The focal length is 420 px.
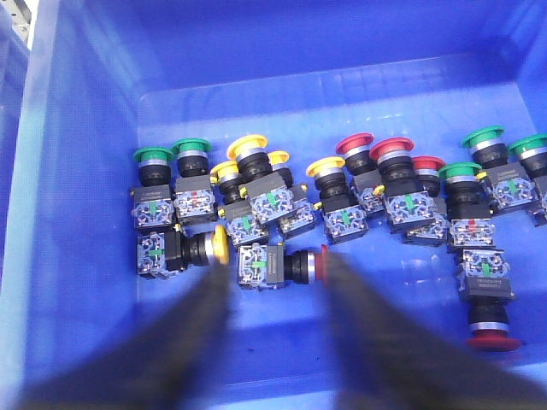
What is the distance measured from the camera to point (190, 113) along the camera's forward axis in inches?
17.23

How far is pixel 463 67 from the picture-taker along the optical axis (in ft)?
1.482

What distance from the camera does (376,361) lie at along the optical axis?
63mm

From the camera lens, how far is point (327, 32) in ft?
1.313

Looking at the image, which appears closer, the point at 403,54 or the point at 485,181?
the point at 485,181

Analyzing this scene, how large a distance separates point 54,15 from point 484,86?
39.9 centimetres

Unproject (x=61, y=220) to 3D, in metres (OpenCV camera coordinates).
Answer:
(-0.130, 0.020, 0.259)

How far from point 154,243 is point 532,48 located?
39.9cm

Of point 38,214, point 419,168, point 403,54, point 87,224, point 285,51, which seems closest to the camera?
point 38,214

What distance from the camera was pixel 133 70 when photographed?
0.409 metres

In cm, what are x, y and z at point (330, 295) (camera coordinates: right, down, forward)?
(1.3, 2.4, 9.5)

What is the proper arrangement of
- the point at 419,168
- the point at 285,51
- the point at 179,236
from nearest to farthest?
the point at 179,236 → the point at 419,168 → the point at 285,51

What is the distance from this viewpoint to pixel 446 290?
368 millimetres

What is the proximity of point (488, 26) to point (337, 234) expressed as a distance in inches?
10.33

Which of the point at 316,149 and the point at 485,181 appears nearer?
the point at 485,181

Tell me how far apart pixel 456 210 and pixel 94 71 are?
32.3 cm

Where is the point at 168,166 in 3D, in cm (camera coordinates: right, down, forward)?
(-9.9, -2.0, 39.7)

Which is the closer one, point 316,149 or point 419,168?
point 419,168

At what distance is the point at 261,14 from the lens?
36.8cm

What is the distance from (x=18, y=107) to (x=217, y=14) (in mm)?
172

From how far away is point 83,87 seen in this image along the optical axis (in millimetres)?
316

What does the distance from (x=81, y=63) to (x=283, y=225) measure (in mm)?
202

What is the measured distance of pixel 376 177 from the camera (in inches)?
15.01
